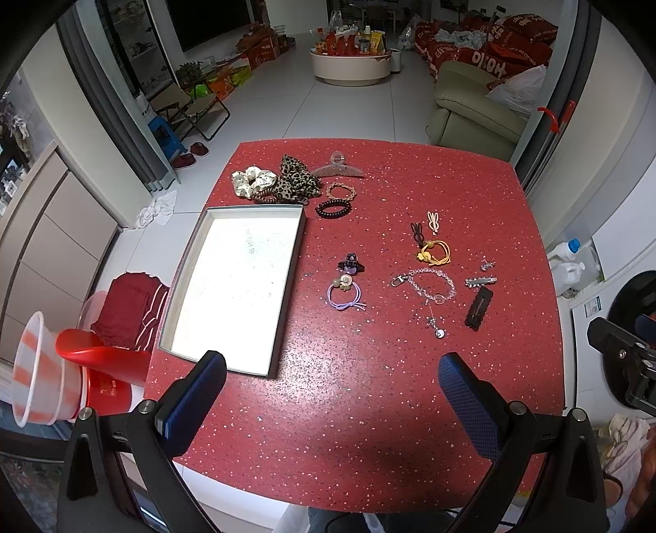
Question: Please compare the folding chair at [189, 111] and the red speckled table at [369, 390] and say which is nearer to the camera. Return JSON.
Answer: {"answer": "red speckled table"}

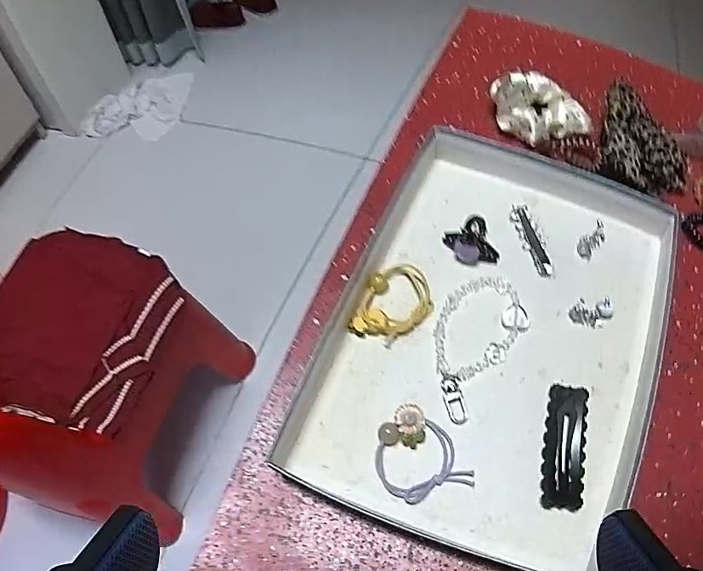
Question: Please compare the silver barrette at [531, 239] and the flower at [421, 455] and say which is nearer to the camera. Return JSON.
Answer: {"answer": "flower"}

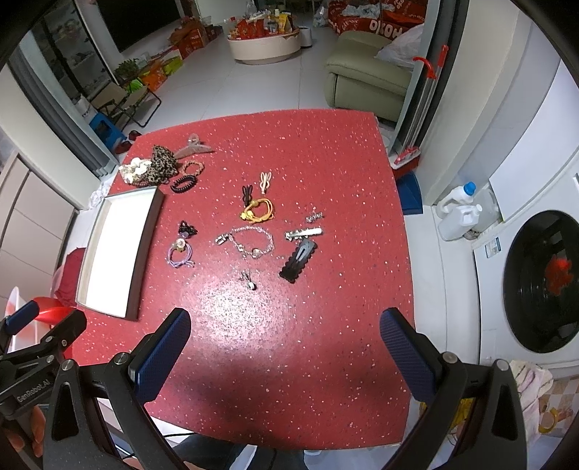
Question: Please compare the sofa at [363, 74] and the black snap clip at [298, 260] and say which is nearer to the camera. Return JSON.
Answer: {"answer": "black snap clip"}

